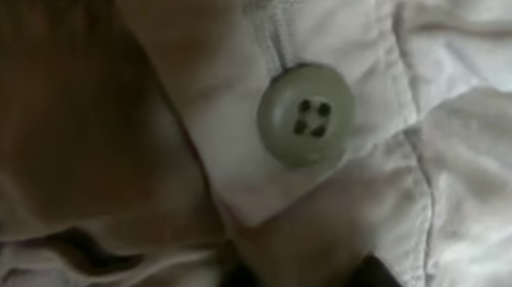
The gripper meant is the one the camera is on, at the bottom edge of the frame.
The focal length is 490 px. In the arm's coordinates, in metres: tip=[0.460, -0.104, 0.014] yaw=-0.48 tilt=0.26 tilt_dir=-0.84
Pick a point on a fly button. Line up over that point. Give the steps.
Fly button: at (309, 117)
Spot straight below the gripper: (310, 274)
Error right in the image ≈ 0.000 m
Error up in the image ≈ 0.035 m
Image right, in the arm's axes = (cos(yaw), sin(yaw)) = (cos(-0.48), sin(-0.48)) = (0.887, -0.462)
Image up, in the arm's axes = (-sin(yaw), cos(yaw)) = (0.462, 0.887)
Move = error right × image right + error up × image up = 0.000 × (0.887, -0.462) + 0.035 × (0.462, 0.887) = (0.016, 0.031) m
New position = tip + move = (0.460, -0.104) + (0.016, 0.031) = (0.476, -0.073) m
Length of the move = √(0.016² + 0.031²) = 0.035 m
Lined up before the move (within 0.02 m)? 0.035 ≥ 0.02, so no
